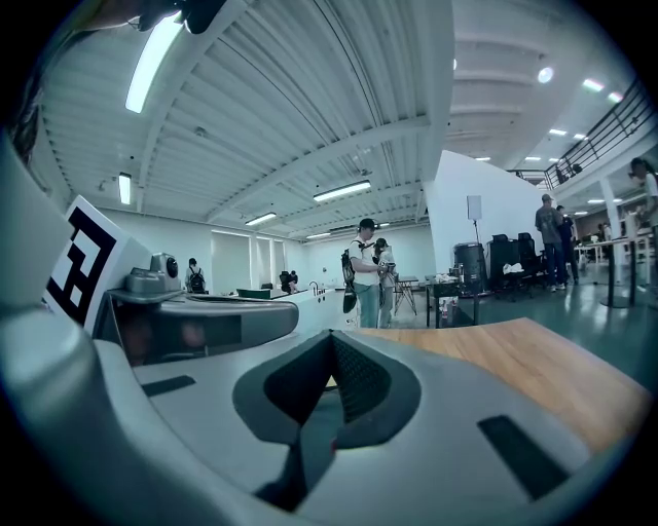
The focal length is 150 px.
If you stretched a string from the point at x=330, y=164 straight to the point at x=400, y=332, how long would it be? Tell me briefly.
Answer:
Roughly 2.73 metres in a straight line.
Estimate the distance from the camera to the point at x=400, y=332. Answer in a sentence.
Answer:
It's 0.74 metres away.
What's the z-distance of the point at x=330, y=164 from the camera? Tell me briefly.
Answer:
2.52 metres or so.
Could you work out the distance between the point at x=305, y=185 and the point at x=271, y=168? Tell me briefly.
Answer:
About 0.88 metres.
